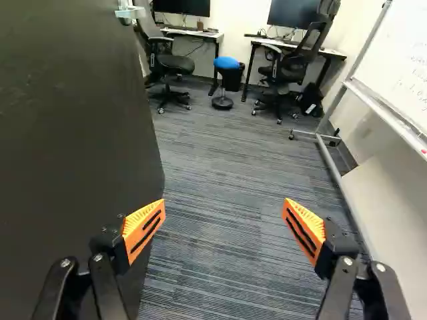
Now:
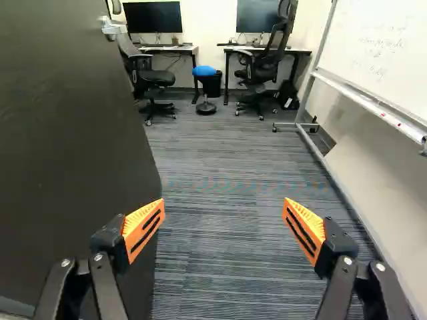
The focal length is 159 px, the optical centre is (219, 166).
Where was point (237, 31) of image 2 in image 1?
[268, 22]
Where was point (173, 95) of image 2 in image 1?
[190, 83]
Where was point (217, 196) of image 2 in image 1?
[220, 203]
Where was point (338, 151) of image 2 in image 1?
[358, 173]
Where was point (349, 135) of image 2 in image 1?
[373, 158]
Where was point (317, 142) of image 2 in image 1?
[336, 158]
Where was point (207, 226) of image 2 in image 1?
[205, 235]
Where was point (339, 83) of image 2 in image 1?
[375, 101]
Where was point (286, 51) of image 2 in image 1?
[319, 52]
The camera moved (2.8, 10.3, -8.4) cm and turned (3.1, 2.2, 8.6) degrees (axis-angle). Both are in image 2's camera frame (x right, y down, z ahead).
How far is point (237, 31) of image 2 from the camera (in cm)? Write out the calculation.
Match in image 1: (268, 22)
Lens distortion: small
Corrected for the turn = (268, 22) rotated by (-3.1, -2.2, -8.6) degrees = (239, 33)
Parallax in x = 239 − 237 = 2 px, too small to triangulate
Depth by eye ≈ 234.3 cm
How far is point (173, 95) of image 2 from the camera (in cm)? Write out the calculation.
Match in image 1: (190, 83)
Lens distortion: small
Corrected for the turn = (190, 83) rotated by (-3.1, -2.2, -8.6) degrees = (173, 99)
Parallax in y = 99 − 95 = 4 px, too small to triangulate
Depth by eye ≈ 300.5 cm
